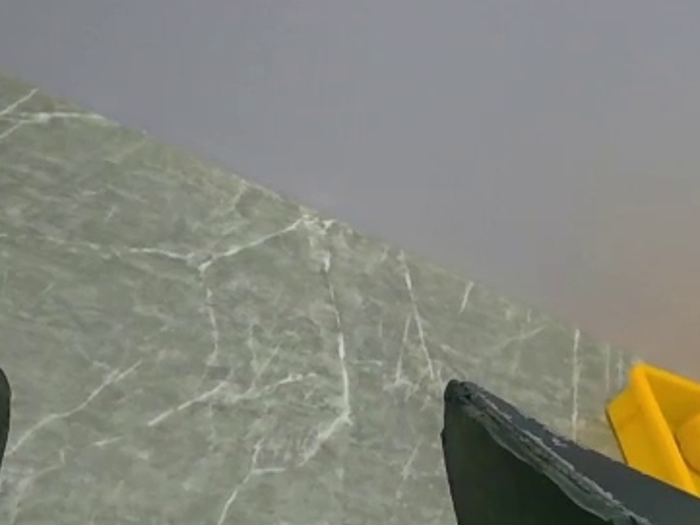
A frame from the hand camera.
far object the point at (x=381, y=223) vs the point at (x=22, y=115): The point at (x=381, y=223)
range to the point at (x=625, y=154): 786 millimetres
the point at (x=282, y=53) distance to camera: 716 millimetres
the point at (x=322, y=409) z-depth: 626 millimetres
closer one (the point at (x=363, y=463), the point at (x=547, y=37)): The point at (x=363, y=463)
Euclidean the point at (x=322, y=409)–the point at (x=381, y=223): 273 millimetres
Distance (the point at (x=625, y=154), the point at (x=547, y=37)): 152 millimetres
